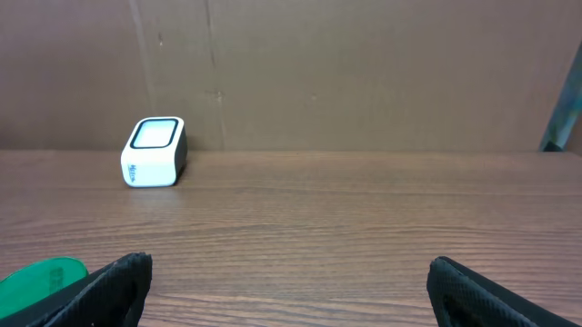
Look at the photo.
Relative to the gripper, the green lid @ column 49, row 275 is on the left.
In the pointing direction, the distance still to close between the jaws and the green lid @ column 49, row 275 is 9.5 cm.
